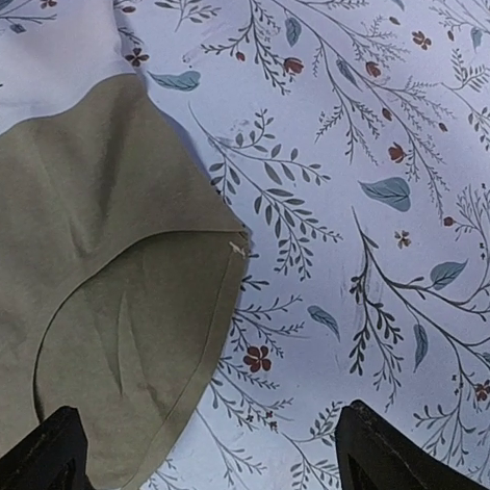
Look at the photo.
Can you confirm the jaws are lined up with the tan fabric located at (78, 233) to within 1 inch?
No
What's the forward offset of the tan fabric located at (78, 233) from the fingertips along the tool axis? Answer in a sentence.
The forward offset of the tan fabric located at (78, 233) from the gripper's fingertips along the gripper's pointing direction is 3.5 inches.
